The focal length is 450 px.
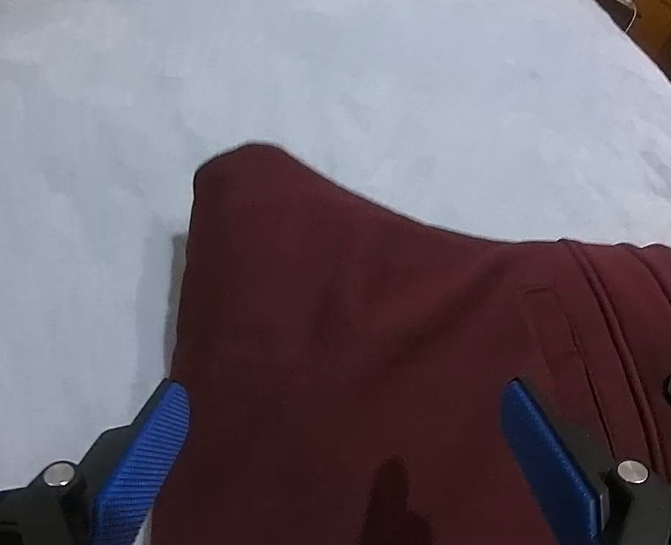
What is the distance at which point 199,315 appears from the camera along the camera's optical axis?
0.170m

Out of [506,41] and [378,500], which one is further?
[506,41]

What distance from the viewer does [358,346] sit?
16.3 centimetres

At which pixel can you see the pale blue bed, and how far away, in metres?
(272, 57), 0.398 metres

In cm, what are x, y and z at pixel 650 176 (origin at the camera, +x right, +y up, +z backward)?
(38.9, 11.5, -43.8)

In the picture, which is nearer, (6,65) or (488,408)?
(488,408)

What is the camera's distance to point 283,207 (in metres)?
0.198

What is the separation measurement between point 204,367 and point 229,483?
0.144 feet

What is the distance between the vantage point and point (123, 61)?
344 millimetres

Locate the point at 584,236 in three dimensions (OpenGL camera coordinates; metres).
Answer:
(0.219, 0.031, -0.346)

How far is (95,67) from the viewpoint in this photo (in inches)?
13.04

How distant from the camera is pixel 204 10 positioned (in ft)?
1.416

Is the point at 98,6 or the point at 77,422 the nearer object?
the point at 77,422

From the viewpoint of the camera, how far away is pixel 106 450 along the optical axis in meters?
0.074

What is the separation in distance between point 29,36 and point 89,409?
0.408 meters

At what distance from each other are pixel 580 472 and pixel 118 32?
1.640ft

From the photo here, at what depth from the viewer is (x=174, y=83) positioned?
0.340 m

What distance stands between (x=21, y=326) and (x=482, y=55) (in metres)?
0.585
